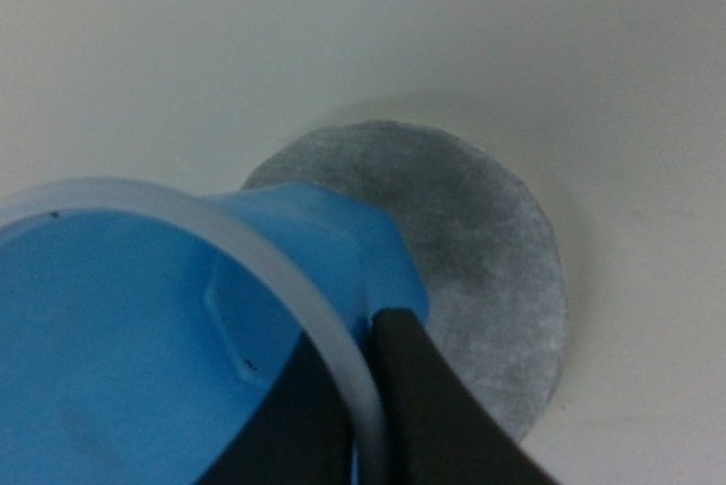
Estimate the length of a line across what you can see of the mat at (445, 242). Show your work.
Real size ≈ 7.7 cm
Edge pixels: (322, 128), (563, 351)
Size in pixels = √((563 − 322)² + (351 − 128)²) = 328 px
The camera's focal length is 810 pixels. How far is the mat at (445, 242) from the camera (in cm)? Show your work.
Depth = focal length × real size ÷ size in pixels = 810 × 7.7 ÷ 328 = 19.0 cm
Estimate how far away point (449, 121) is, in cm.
20.0
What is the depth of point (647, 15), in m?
0.191
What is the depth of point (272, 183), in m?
0.206
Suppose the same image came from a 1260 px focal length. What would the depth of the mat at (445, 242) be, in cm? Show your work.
Depth = focal length × real size ÷ size in pixels = 1260 × 7.7 ÷ 328 = 29.6 cm
